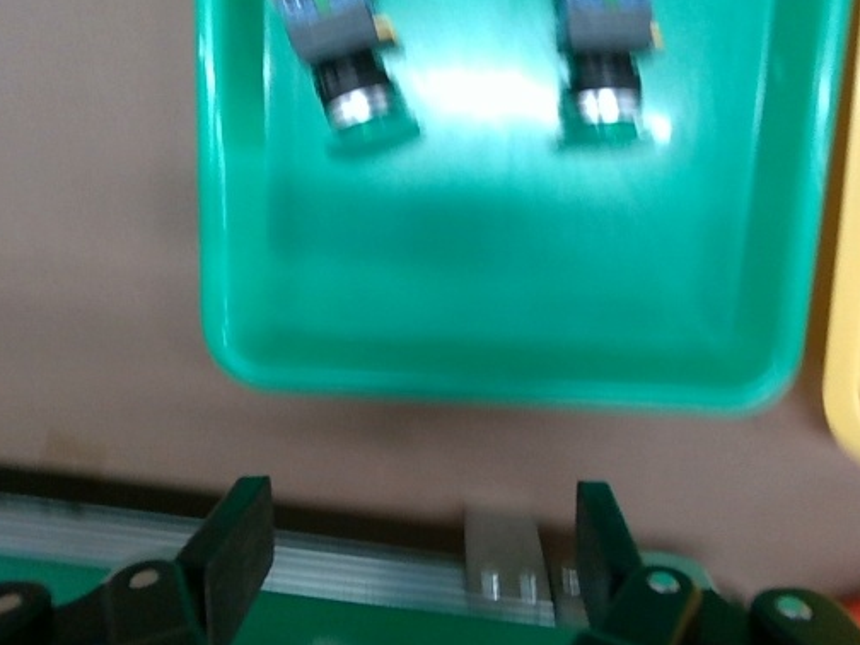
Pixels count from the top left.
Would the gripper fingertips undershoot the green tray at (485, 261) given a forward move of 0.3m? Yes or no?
no

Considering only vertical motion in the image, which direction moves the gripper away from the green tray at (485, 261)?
down

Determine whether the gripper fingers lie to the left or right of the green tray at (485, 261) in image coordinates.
left

